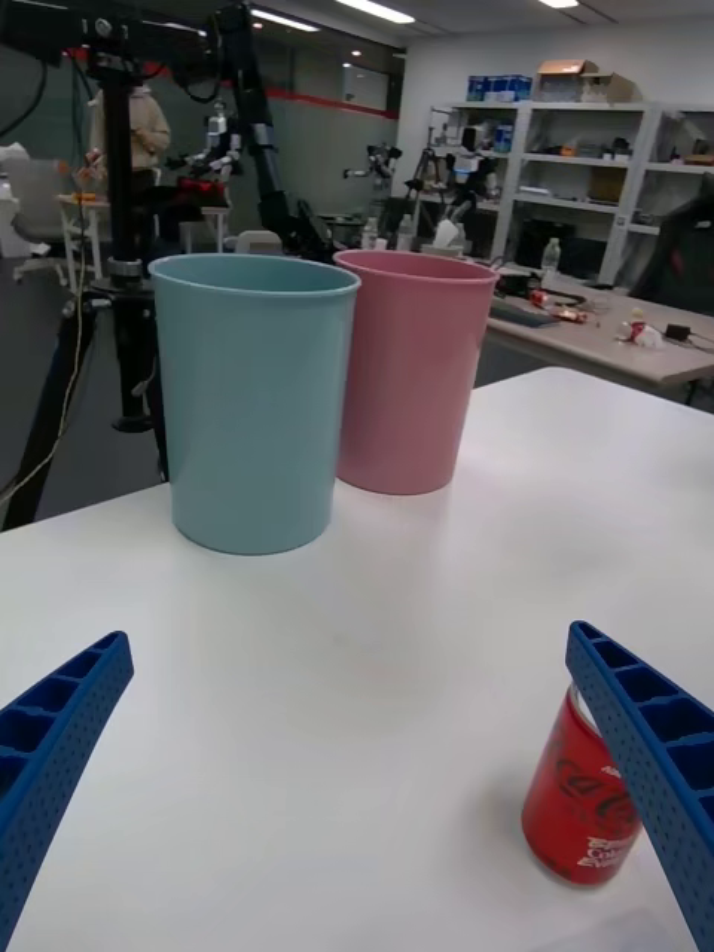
Input: Can I get the width of the light blue bin at (253, 375)? Roughly is fine. Say it as you would aloud.
Output: One hundred forty-one millimetres
Input: Of the pink bin at (415, 338) and the can at (576, 811), which sits deeper in the scene?
Output: The pink bin
Input: Between the light blue bin at (253, 375) and the can at (576, 811), what's the distance? Roughly is fine. Say it as you would aloud.
Output: Three hundred twenty-four millimetres
Input: how big is the light blue bin at (253, 375) lengthwise
Roughly is fine. Say it as you would aloud.
Output: Two hundred sixty-eight millimetres
Input: Where along the depth axis is the light blue bin at (253, 375), counting from the camera? Roughly is fine. Say it as you would aloud.
Output: Four hundred eighteen millimetres
